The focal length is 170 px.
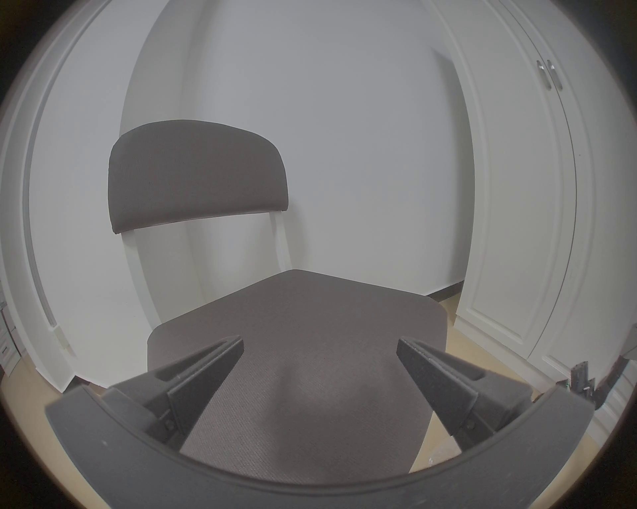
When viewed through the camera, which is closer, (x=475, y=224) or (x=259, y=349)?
(x=259, y=349)

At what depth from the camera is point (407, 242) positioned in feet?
2.375

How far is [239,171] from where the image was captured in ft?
1.048

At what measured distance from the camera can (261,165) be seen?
0.359 m

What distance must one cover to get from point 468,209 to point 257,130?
1.149m

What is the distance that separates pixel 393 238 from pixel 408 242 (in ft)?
0.298

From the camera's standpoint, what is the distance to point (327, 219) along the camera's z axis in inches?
23.76

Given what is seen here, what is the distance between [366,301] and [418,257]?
64.3 centimetres

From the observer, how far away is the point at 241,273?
562mm

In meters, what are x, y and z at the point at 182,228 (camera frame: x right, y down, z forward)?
(-0.449, -0.089, 0.470)

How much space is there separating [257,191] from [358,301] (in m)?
0.310

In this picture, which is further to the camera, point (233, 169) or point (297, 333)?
point (233, 169)

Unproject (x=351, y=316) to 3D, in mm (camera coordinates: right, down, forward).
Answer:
(47, 89, 238)

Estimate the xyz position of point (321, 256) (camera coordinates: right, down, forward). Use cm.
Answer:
(0.8, 0.5, 63.3)

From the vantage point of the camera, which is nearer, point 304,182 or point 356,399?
point 356,399

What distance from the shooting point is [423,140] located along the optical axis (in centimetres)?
61.8

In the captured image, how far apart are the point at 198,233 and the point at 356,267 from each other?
591 millimetres

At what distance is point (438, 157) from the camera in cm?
65.9

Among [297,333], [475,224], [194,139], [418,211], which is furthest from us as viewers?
[418,211]

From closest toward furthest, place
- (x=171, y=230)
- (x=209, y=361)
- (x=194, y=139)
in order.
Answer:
(x=209, y=361)
(x=194, y=139)
(x=171, y=230)

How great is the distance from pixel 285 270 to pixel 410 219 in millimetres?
585

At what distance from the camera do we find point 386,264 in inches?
28.39

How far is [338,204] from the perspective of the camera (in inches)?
23.62
